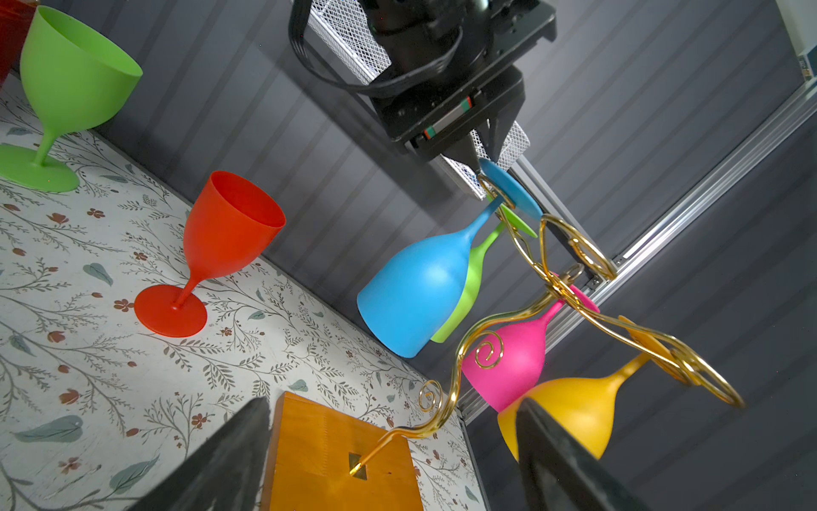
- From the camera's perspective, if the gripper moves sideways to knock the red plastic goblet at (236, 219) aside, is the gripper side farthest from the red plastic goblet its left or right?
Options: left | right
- right
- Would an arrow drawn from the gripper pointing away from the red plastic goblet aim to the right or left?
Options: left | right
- right
